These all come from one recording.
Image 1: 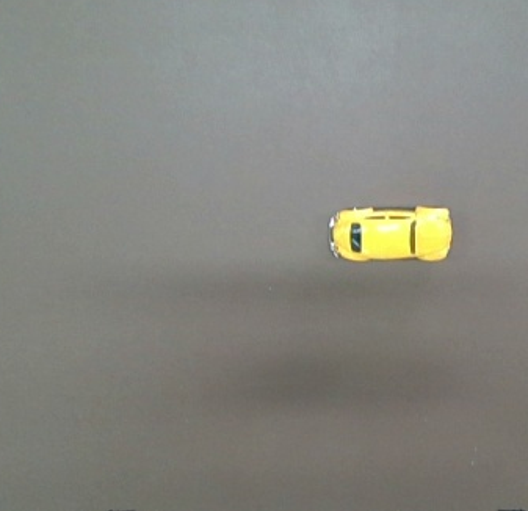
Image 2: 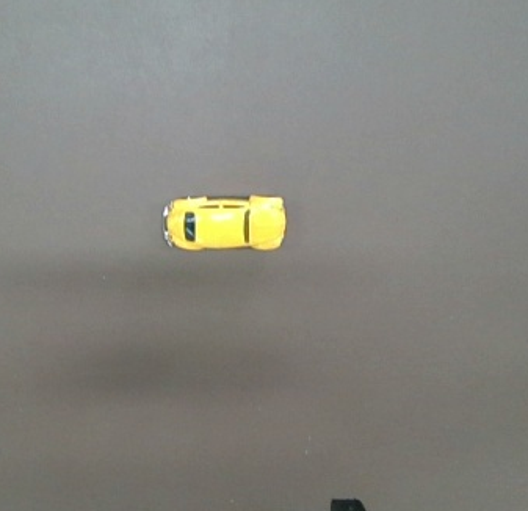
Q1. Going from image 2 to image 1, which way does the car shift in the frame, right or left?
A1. Right.

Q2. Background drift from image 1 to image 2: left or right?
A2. Left.

